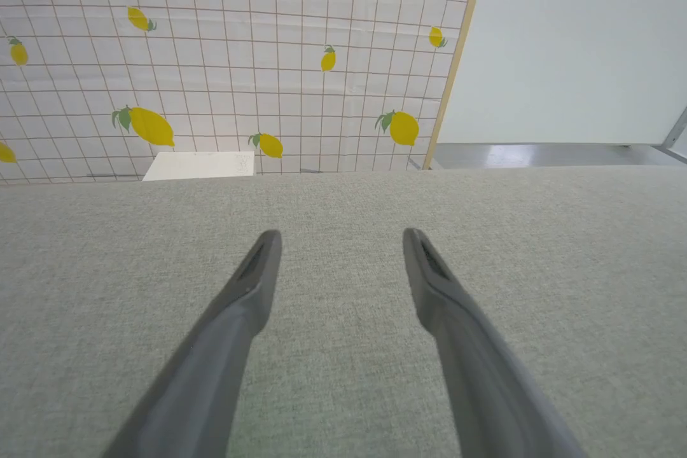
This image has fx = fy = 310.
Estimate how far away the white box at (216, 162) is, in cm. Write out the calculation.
Real size ≈ 22.5 cm
Edge pixels: (150, 166), (253, 161)
Size in pixels = sqrt((253 - 150)^2 + (166 - 161)^2) = 103 px
Distance from the camera = focal length * real size / size in pixels = 310 * 22.5 / 103 = 67.7 cm
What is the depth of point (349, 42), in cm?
65.5
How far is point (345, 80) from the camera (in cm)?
70.2
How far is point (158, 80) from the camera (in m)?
0.639
